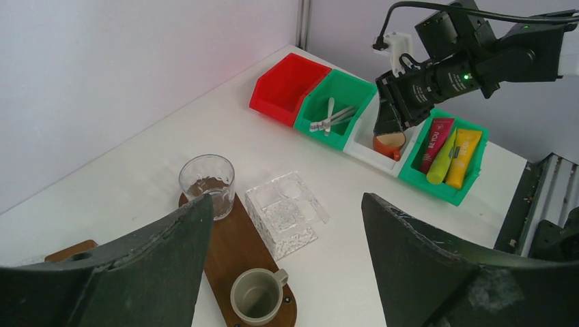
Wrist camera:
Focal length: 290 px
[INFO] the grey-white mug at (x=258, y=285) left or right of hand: Left
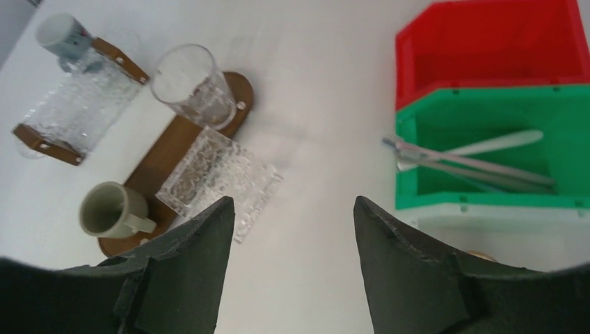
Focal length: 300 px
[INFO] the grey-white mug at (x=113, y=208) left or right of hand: Left
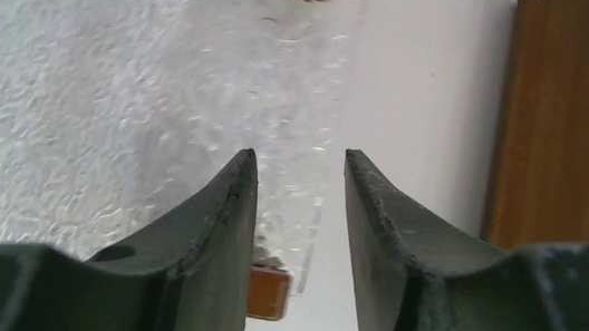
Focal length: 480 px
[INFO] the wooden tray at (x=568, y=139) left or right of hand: Right
